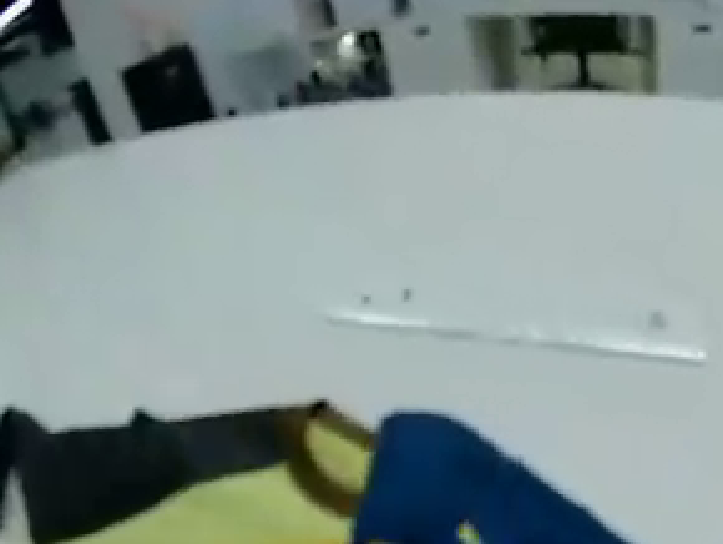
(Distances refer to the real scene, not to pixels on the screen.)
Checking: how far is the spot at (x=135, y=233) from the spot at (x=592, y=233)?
~23.6 inches
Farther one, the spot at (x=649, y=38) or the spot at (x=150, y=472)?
The spot at (x=649, y=38)
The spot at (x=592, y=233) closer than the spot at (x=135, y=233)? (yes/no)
Yes
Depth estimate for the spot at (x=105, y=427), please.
~14.4 inches
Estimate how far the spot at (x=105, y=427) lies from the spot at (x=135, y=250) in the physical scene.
~13.6 inches
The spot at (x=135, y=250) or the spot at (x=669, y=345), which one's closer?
The spot at (x=669, y=345)
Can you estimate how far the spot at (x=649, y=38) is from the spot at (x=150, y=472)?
~93.7 inches
